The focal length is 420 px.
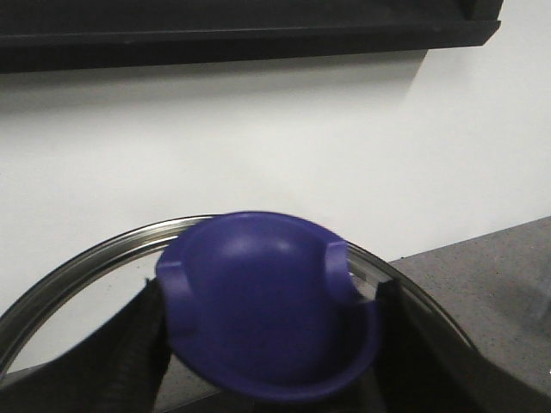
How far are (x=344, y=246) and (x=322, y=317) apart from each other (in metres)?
0.02

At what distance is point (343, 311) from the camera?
0.11 m

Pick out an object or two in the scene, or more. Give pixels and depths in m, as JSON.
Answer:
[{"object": "lid knob", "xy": [266, 301], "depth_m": 0.119}]

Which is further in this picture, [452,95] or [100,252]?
[452,95]

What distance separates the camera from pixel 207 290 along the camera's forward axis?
0.378 feet

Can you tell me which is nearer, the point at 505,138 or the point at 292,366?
the point at 292,366

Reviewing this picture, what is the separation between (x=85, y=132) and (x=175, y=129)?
71 millimetres

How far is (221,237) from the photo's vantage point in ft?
0.41

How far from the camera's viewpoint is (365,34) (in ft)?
1.10

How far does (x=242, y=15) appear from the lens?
0.30m

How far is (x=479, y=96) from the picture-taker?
0.51 metres

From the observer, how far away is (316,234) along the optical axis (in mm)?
127

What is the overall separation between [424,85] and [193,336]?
43.7cm

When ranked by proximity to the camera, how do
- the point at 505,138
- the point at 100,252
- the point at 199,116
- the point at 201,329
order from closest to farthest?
1. the point at 201,329
2. the point at 100,252
3. the point at 199,116
4. the point at 505,138

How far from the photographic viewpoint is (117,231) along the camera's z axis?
0.39 metres

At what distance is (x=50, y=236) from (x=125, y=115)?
0.407ft

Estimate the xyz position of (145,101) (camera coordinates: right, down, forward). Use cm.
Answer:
(-10.6, -7.2, 34.8)

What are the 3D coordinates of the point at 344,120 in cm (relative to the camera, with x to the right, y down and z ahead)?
(7.2, -7.3, 44.4)
